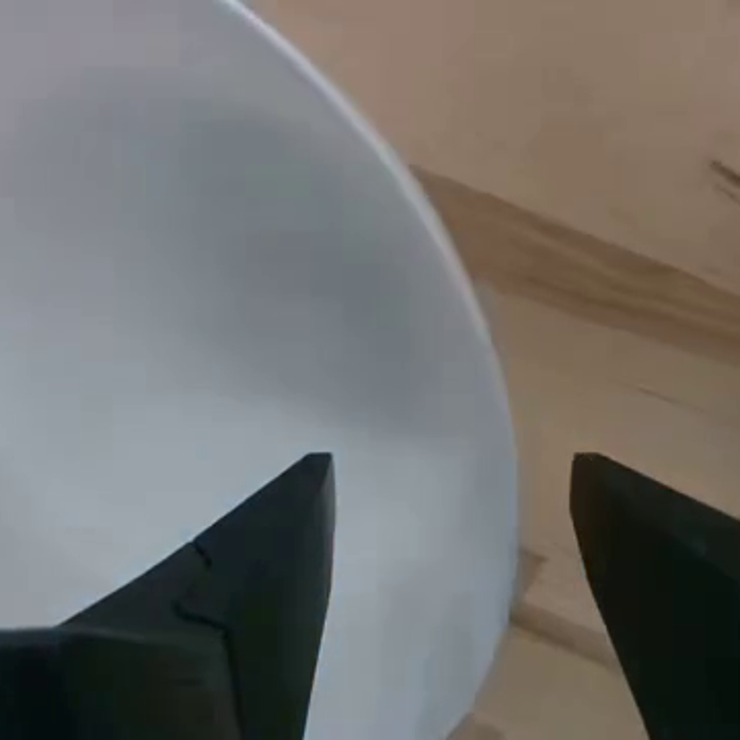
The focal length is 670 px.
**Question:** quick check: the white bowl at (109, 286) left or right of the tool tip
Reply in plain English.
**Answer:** The white bowl at (109, 286) lies to the gripper's left.

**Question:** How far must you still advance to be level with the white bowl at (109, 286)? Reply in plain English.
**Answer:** Projected onto the approach axis, the distance from the fingertips to the white bowl at (109, 286) comes to 0.055 m.

